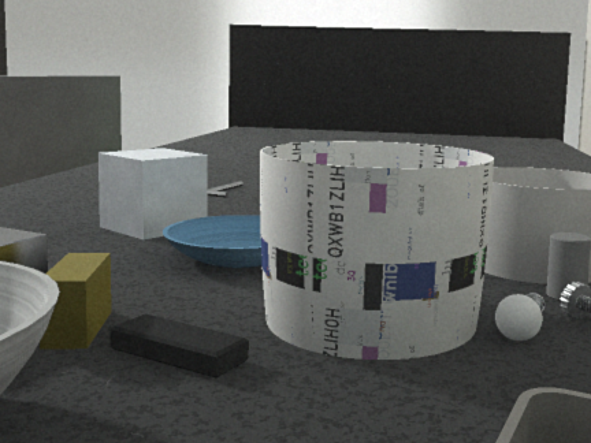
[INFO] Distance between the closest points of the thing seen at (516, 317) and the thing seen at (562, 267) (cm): 4.8
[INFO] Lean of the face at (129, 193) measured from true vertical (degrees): 0
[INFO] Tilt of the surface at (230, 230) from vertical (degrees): 49
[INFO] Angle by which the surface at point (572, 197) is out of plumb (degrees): 0
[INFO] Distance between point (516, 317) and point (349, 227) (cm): 9.5
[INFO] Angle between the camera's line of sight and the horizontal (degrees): 12
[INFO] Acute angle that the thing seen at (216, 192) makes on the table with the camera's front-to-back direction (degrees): 26
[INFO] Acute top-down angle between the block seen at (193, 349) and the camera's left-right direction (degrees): 33
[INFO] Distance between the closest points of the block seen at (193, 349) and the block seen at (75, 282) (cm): 1.1
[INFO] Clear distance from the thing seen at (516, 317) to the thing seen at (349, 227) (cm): 0.9
